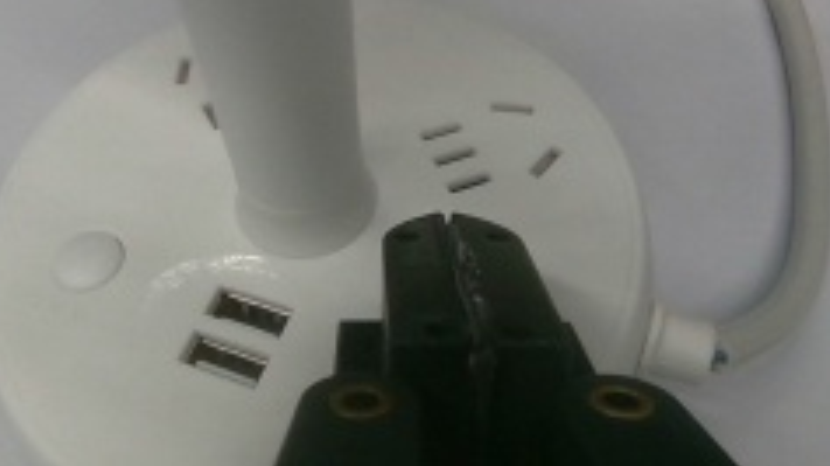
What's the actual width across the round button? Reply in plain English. The real width of the round button is roughly 12 millimetres.
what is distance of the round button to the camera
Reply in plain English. The distance from the camera to the round button is 130 millimetres.
